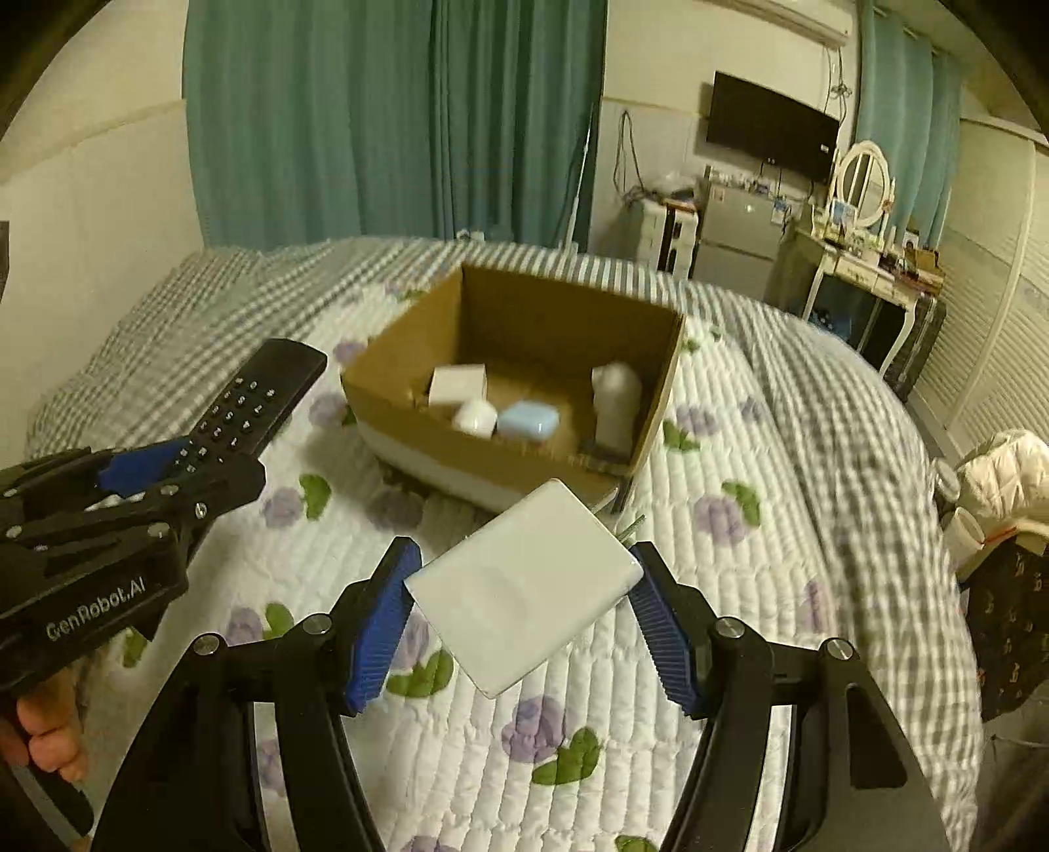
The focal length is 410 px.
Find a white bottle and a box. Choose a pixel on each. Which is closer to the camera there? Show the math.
White bottle: pixel (617, 386), depth ≈ 35.4 cm
Box: pixel (537, 332), depth ≈ 40.1 cm
Compare the depths: 35.4 < 40.1
Closer to the camera: white bottle
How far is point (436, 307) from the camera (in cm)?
36.1
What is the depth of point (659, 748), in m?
0.185
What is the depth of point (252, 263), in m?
0.668
